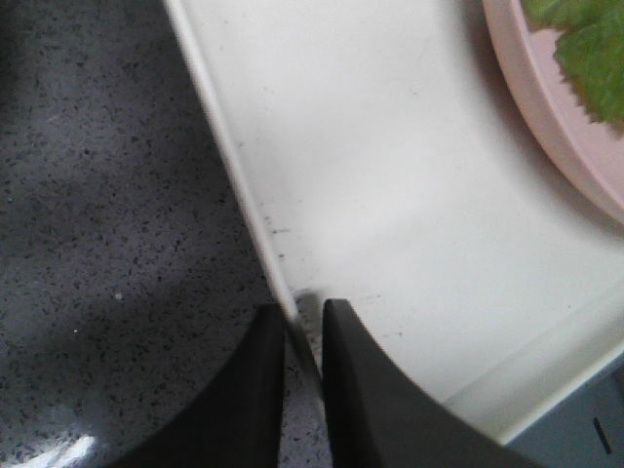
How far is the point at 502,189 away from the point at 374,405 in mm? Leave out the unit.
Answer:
109
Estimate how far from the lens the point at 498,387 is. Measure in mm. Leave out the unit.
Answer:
151
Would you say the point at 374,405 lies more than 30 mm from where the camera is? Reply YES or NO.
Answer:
YES
